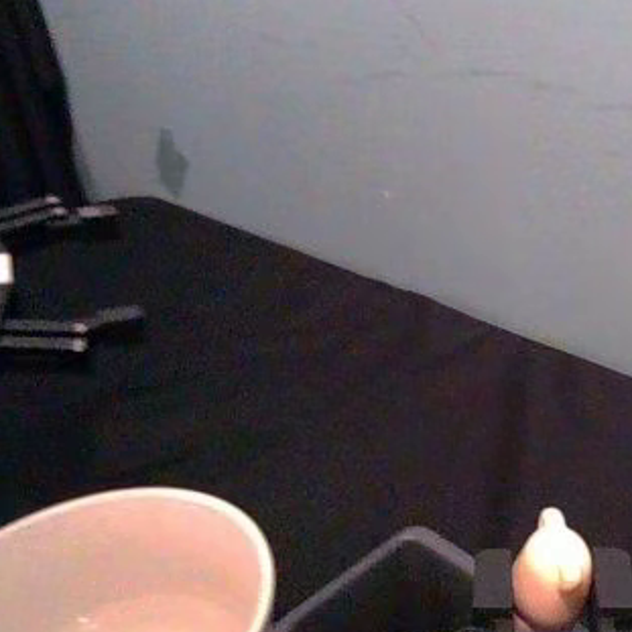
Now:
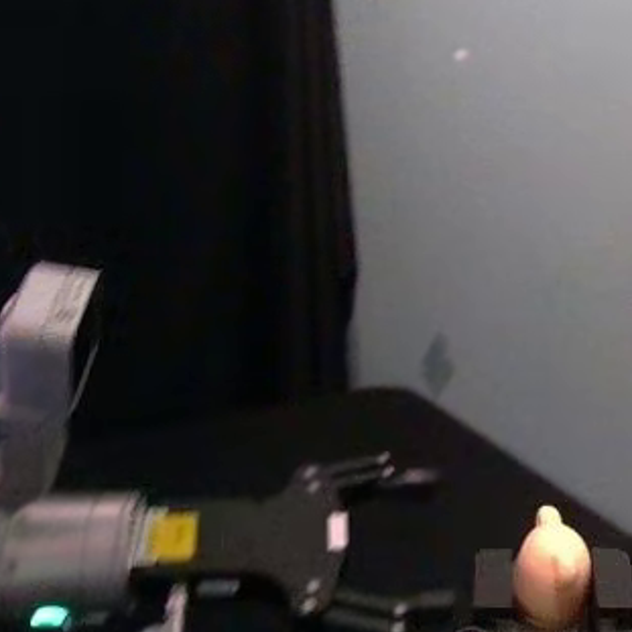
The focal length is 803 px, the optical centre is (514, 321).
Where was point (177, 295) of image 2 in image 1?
out of view
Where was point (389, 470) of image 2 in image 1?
[59, 210]
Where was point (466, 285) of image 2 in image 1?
[176, 65]
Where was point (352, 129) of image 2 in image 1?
out of view
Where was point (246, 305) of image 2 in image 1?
out of view
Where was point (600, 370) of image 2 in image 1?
[318, 121]
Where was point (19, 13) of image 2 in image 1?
out of view
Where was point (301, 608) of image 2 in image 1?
out of view
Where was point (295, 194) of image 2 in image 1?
out of view
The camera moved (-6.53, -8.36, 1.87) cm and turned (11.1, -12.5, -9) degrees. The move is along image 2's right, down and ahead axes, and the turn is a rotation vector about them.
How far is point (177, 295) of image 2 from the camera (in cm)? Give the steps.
Same point in image 1: out of view, so can't triangulate
Depth by eye ~ 95.0 cm
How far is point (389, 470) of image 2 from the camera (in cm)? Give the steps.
Same point in image 1: (59, 210)
Lens distortion: small
With the camera's turn undone = (59, 210) rotated by (-11.1, 12.5, 9) degrees = (281, 319)
Parallax in y = 319 - 470 = -151 px
Pixels from centre = 319 - 321 = -2 px
Depth = (focal length * move down - pixels from centre * move ahead) / parallax = (803 * (-8.36) - (-2) * 1.87) / (-151) = (-6713.08 - (-3.74)) / (-151) = -6709.34 / (-151) = 44.4 cm
